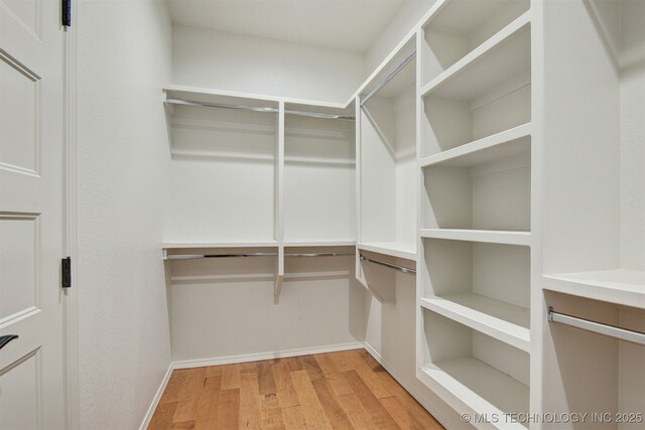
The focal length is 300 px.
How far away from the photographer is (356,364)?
241 centimetres

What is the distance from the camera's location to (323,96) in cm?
265

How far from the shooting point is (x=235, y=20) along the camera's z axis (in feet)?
7.59

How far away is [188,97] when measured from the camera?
7.35ft

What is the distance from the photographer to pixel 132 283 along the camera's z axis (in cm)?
150

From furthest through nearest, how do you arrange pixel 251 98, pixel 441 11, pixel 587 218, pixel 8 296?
pixel 251 98 → pixel 441 11 → pixel 587 218 → pixel 8 296

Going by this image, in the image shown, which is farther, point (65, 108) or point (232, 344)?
point (232, 344)

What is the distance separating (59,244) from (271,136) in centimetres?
183

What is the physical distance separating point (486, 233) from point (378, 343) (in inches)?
68.9

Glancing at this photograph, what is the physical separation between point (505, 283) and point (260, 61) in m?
2.42

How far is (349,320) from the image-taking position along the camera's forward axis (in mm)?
2697

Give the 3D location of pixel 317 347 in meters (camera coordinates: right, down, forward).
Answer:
(-0.04, 1.17, 2.61)

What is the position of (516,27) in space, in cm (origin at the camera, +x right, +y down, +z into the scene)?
(60, -58, 92)

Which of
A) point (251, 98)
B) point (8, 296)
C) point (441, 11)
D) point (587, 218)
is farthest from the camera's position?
point (251, 98)

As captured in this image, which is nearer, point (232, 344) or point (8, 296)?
point (8, 296)

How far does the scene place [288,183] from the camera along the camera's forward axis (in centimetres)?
256

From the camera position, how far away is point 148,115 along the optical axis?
179cm

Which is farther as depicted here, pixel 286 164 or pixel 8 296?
pixel 286 164

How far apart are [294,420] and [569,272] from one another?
162cm

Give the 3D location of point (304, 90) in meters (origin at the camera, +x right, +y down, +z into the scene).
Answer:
(-0.15, -1.10, 2.61)

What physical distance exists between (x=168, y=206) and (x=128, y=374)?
1.22 m

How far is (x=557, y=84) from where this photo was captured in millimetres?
857

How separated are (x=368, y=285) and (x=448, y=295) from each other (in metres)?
0.84
